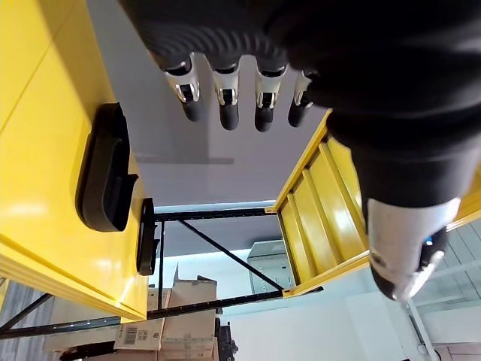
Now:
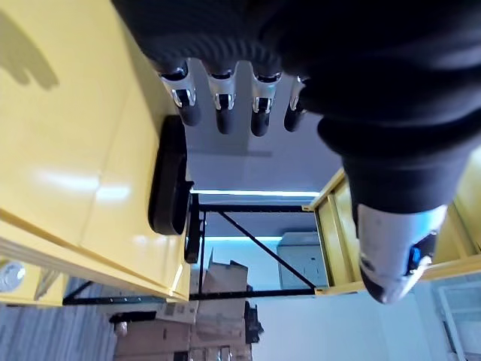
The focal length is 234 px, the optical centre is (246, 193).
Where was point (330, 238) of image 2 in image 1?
[293, 236]
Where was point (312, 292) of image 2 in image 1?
[280, 294]
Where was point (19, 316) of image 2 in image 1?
out of view
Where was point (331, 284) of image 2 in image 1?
[298, 283]
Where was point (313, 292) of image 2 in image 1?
[280, 294]
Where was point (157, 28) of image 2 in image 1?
on the gripper
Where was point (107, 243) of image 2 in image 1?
[5, 220]
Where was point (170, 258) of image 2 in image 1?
[116, 264]
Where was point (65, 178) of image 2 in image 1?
out of view
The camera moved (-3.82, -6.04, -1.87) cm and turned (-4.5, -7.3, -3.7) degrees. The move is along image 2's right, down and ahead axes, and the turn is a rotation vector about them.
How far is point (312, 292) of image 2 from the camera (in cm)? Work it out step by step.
Match in image 1: (280, 294)
Lens distortion: small
Without the rotation = (280, 294) rotated by (4.5, 7.3, 3.7) degrees = (304, 278)
Shift in y = 278 - 292 = -14 px
Pixels from centre = 278 - 193 = 85 px
Depth = (focal length × move down - pixels from centre × move ahead) / shift = (234 × (-6.04) - 85 × (-1.87)) / (-14) = (-1413.36 - (-158.95)) / (-14) = -1254.41 / (-14) = 89.6 cm
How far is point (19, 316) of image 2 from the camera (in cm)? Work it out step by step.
Match in image 1: out of view, so can't triangulate
Depth by eye ≈ 89.5 cm
